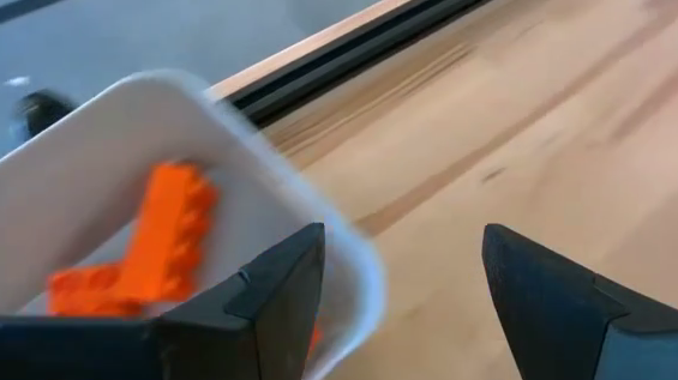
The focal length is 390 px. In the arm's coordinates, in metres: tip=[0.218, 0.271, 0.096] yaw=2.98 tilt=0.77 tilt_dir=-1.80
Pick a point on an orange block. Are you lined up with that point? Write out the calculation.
Orange block: at (162, 260)
Where the gripper would land if lowered straight down: (380, 296)
Offset right in the image ≈ -0.105 m
Offset up in the image ≈ 0.010 m
Image right, in the arm's axes = (cos(yaw), sin(yaw)) = (cos(2.98), sin(2.98)) = (-0.987, 0.161)
Image up, in the arm's axes = (-sin(yaw), cos(yaw)) = (-0.161, -0.987)
Move = offset right * image right + offset up * image up = -0.105 * (-0.987, 0.161) + 0.010 * (-0.161, -0.987) = (0.102, -0.027) m
New position = tip + move = (0.218, 0.271) + (0.102, -0.027) = (0.320, 0.244) m
Length of the move = sqrt(0.102^2 + (-0.027)^2) = 0.106 m
Lined up (within 0.02 m)? 0.106 >= 0.02, so no
